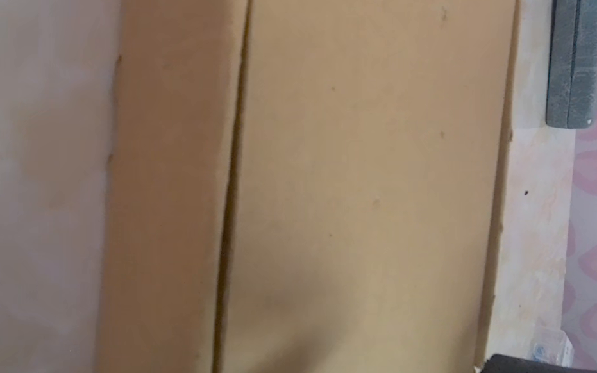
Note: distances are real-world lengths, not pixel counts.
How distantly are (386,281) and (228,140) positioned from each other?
73 millimetres

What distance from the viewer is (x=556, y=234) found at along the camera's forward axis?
0.486m

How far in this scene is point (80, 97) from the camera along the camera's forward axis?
108 mm

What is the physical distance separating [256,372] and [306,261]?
2.6 cm

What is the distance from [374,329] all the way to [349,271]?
0.025m

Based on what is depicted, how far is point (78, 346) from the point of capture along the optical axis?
113mm

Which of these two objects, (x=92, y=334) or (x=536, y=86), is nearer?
(x=92, y=334)

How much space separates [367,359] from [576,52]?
0.374m

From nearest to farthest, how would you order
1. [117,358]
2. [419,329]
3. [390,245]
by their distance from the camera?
[117,358], [390,245], [419,329]

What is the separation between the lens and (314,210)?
0.341ft

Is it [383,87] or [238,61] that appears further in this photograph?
[383,87]

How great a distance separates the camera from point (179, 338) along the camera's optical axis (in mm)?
88

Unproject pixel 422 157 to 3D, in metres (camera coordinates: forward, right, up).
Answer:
(0.143, 0.040, 0.009)

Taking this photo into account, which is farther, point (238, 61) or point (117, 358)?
point (117, 358)

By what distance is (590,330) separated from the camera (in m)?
0.588

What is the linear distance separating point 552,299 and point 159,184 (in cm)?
52.5

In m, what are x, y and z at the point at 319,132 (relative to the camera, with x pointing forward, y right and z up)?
(0.103, 0.005, 0.012)

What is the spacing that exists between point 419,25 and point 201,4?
7.4cm

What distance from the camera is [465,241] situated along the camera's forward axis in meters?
0.177

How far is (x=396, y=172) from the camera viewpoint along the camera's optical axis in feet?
0.430

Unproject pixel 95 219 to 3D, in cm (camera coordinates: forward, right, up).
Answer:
(11.3, -5.5, -0.8)

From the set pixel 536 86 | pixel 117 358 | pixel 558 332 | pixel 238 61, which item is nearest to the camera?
pixel 238 61

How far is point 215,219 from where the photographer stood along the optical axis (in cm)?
8.4
